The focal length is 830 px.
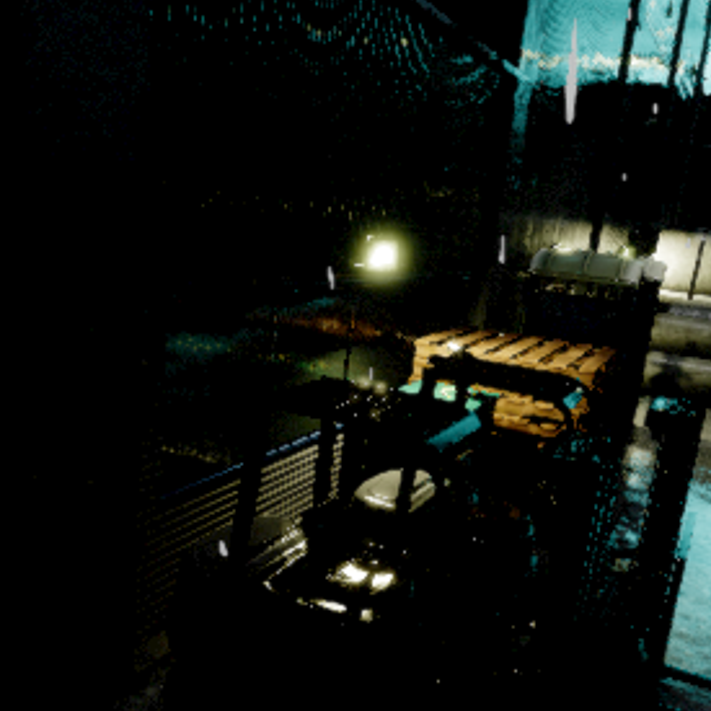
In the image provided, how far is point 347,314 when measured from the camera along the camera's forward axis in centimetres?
841

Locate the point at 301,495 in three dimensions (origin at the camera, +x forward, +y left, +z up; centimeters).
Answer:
(784, 50, -136)

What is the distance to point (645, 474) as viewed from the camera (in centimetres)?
1168

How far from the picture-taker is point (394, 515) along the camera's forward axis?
19.9 feet

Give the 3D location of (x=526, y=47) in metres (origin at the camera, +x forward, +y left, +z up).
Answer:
(11.09, -2.25, 3.92)

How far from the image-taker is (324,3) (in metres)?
6.88

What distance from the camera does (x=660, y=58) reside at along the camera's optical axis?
2288cm

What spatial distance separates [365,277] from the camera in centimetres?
836

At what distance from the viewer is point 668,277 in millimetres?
22739

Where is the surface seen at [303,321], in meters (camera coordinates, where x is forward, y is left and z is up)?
(7.62, 0.44, 0.27)

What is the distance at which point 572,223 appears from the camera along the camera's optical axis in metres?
16.6

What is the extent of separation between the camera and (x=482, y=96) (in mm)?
10560
